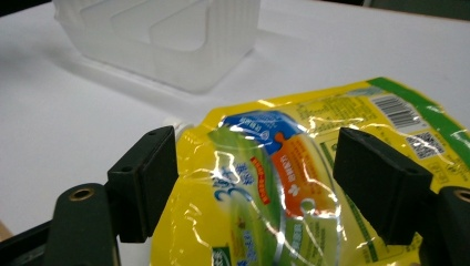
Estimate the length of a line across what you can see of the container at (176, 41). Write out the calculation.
Actual size: about 22.3 cm
Edge pixels: (74, 45), (252, 45)
Size in the image = 252 - 74 = 178 px
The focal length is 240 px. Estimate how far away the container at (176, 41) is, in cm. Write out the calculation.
Depth = focal length * actual size / size in the image = 240 * 22.3 / 178 = 30.1 cm
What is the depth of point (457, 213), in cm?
5.5
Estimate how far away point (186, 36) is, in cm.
30.4
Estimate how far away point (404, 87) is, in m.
0.183
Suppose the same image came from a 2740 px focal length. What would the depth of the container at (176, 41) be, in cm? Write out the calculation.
Depth = focal length * actual size / size in the image = 2740 * 22.3 / 178 = 343.3 cm
